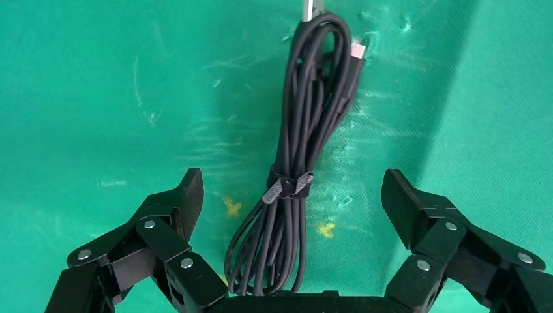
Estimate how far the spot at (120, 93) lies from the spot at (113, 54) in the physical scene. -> 2.3 cm
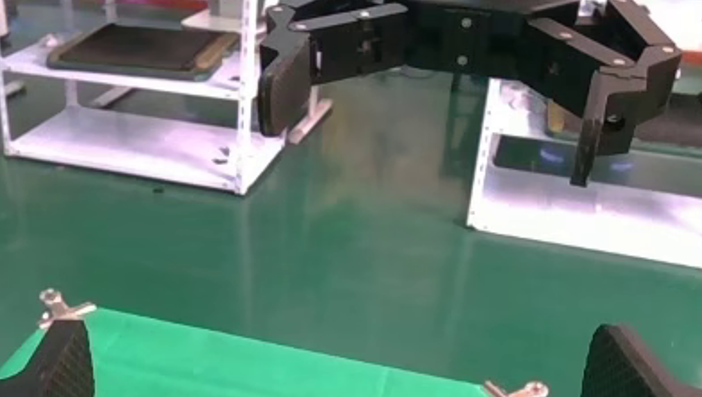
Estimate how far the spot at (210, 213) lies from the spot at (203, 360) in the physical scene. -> 198.5 cm
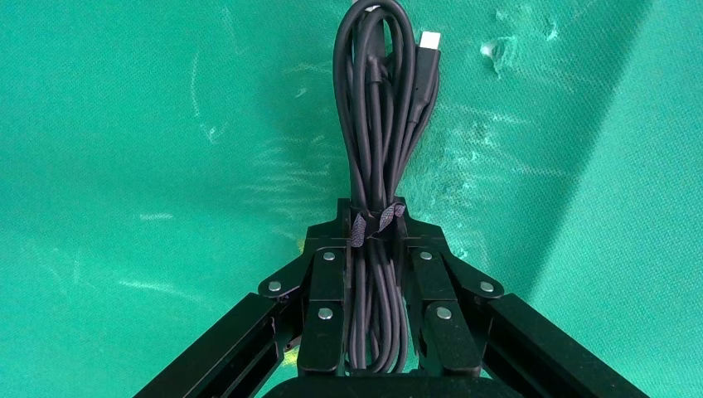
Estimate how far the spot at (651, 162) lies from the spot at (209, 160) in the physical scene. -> 20.3 cm
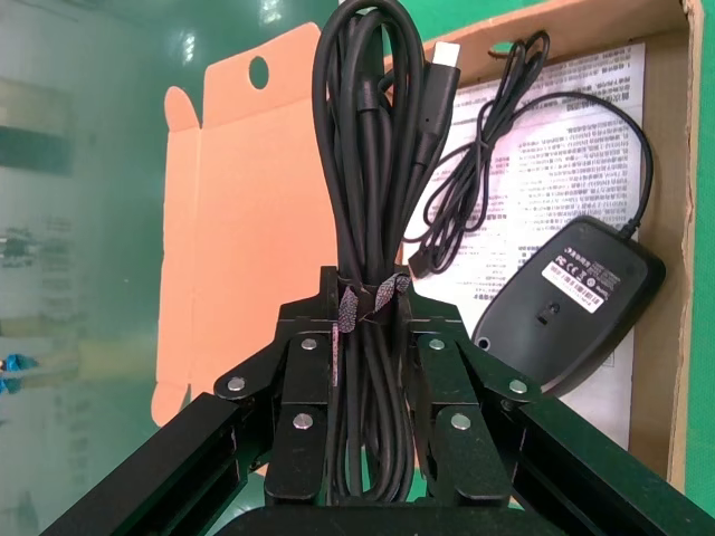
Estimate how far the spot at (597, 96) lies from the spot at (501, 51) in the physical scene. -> 5.3 cm
